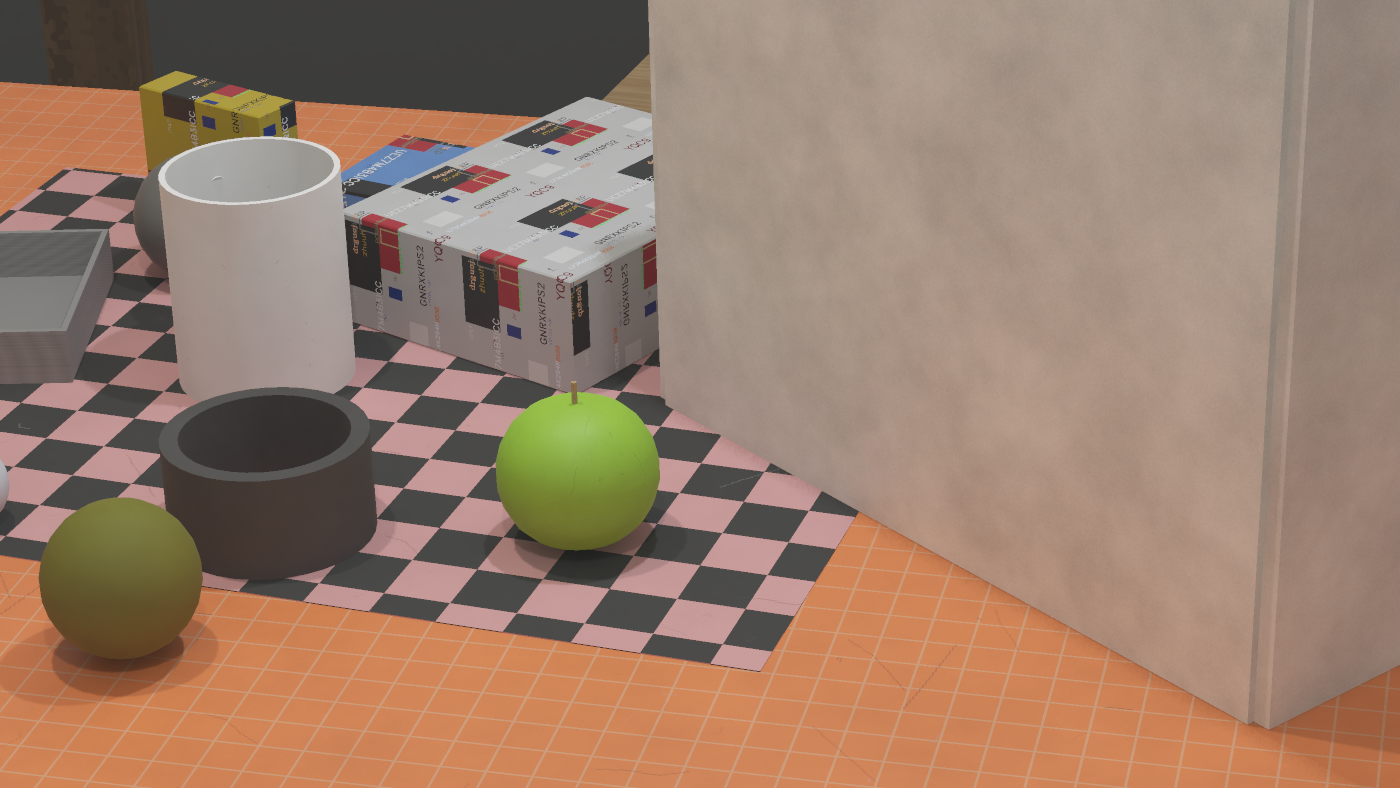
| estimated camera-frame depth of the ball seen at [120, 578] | 1.3 m |
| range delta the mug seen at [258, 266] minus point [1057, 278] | 0.2 m |
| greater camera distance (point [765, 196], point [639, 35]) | point [639, 35] |
